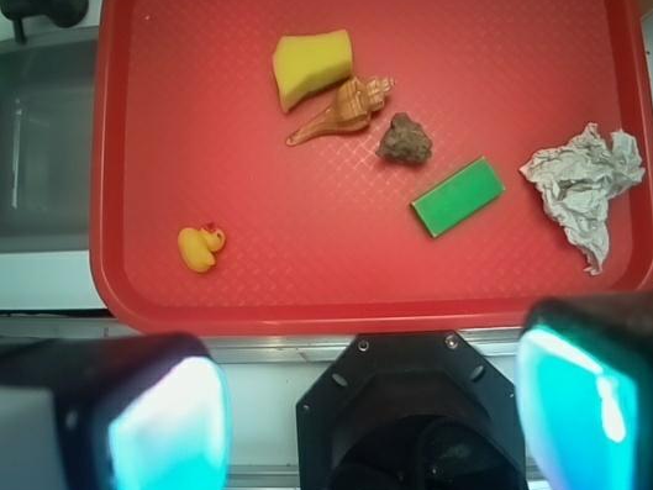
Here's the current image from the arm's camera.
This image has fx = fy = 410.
- If the robot grabbed at the view's centre and missed the green block seen at (457, 195), which way should the next attempt move, left or right?
= right
- Laying a cloth over one half of the frame, right or left, which half leaves the green block seen at (457, 195) covered?
= right
